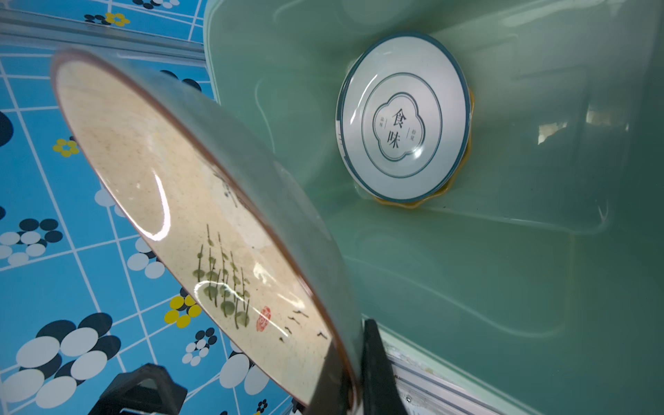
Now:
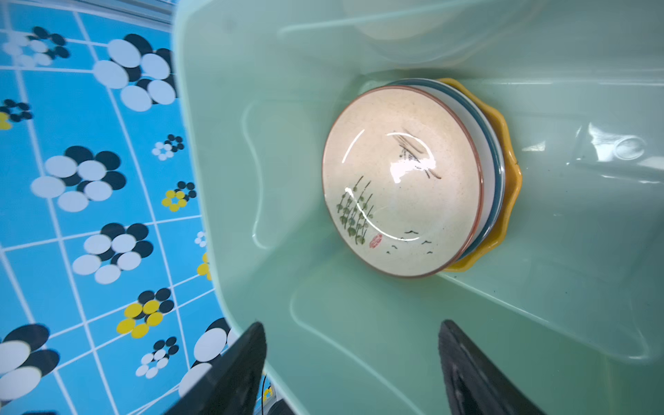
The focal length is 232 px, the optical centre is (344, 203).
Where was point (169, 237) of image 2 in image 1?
hidden
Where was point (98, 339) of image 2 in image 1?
[150, 327]
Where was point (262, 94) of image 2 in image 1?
[267, 74]
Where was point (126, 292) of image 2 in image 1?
[170, 286]
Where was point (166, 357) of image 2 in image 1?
[206, 346]
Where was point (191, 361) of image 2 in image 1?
[229, 352]
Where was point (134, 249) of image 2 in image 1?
hidden
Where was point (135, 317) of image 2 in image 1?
[178, 309]
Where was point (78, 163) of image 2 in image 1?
hidden
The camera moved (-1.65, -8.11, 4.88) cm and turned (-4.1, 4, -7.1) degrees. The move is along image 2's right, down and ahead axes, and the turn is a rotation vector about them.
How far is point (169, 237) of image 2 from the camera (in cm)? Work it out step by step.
Match in image 1: hidden, so can't triangulate
Estimated depth: about 52.5 cm
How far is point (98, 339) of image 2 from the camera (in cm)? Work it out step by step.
Match in image 1: (150, 327)
Lens distortion: small, but non-square pixels can throw off triangulation
Estimated depth: about 45.0 cm
